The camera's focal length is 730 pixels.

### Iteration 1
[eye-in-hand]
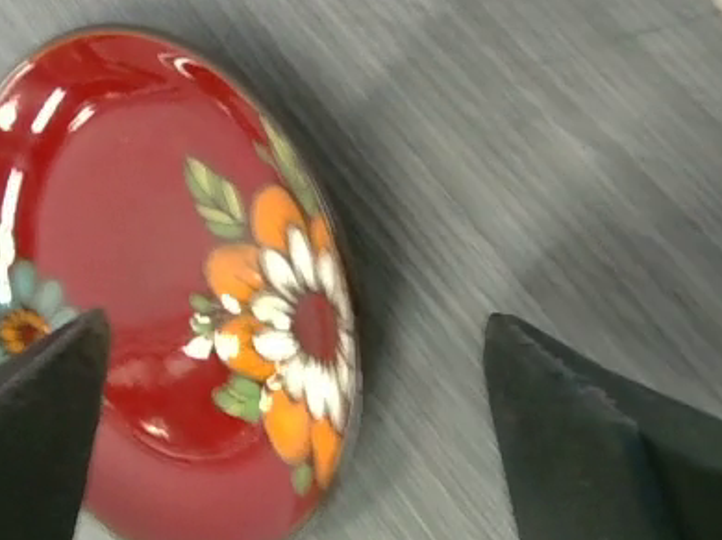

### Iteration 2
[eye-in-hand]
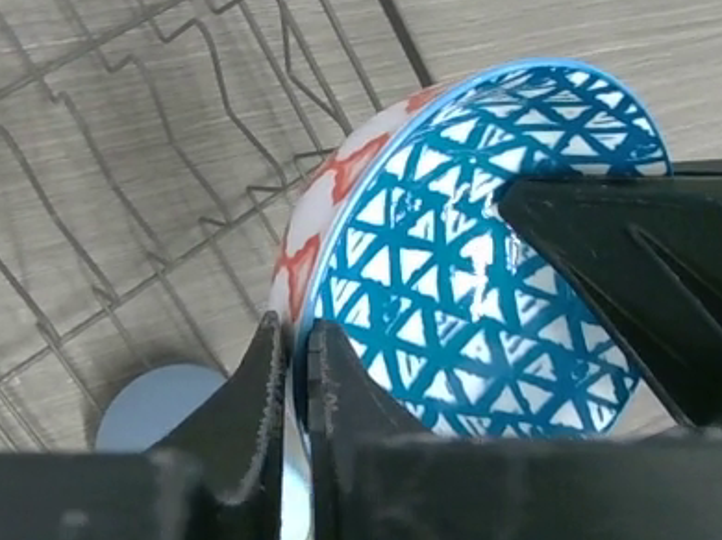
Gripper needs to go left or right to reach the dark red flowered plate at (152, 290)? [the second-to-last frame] left
